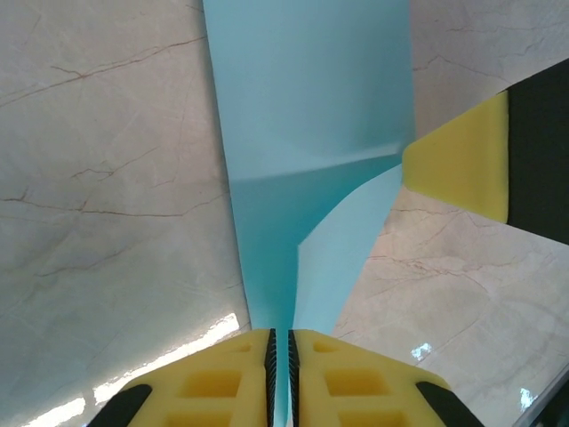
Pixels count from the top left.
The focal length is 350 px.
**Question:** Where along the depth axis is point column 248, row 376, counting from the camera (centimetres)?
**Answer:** approx. 6.6 cm

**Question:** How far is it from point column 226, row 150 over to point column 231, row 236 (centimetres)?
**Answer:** approx. 3.1 cm

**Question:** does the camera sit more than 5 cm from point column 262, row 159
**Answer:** yes

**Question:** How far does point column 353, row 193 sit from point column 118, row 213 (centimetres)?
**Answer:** approx. 9.6 cm

